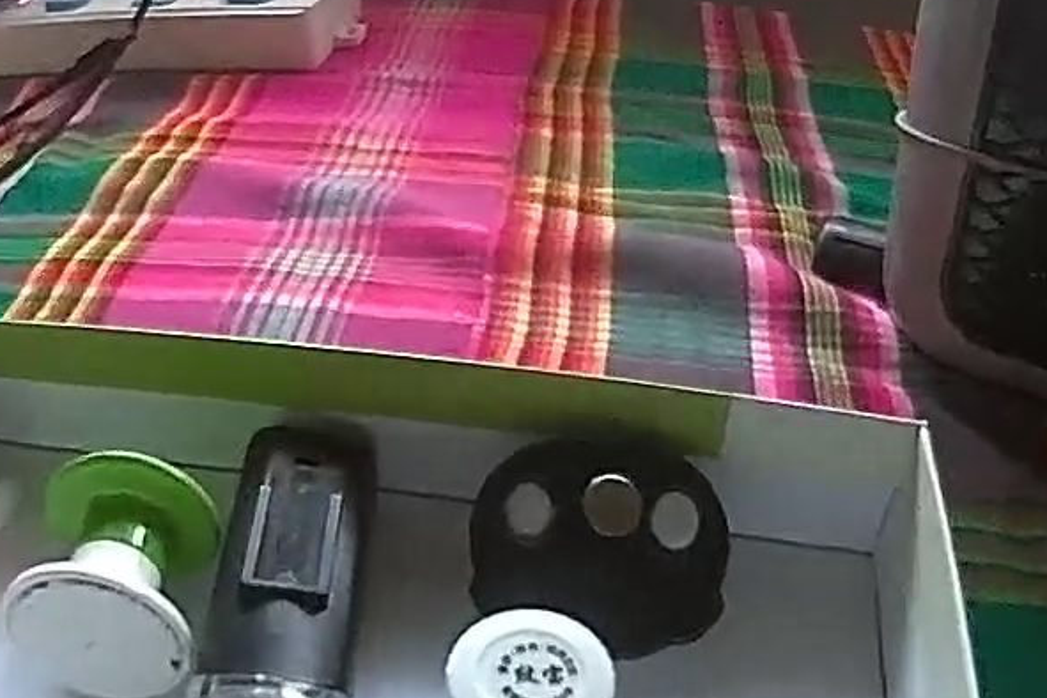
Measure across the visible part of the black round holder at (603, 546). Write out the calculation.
Real span ~ 4.7 cm
Opposite edges: (470, 546), (730, 546)
Span in the image = 730 - 470 = 260 px
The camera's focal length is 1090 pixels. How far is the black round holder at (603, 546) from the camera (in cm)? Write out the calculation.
Depth = focal length * real span / span in the image = 1090 * 4.7 / 260 = 19.7 cm
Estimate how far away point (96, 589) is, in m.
0.17
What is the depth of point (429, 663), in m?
0.19
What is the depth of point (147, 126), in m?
0.36
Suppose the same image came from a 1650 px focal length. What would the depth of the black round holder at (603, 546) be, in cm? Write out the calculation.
Depth = focal length * real span / span in the image = 1650 * 4.7 / 260 = 29.8 cm
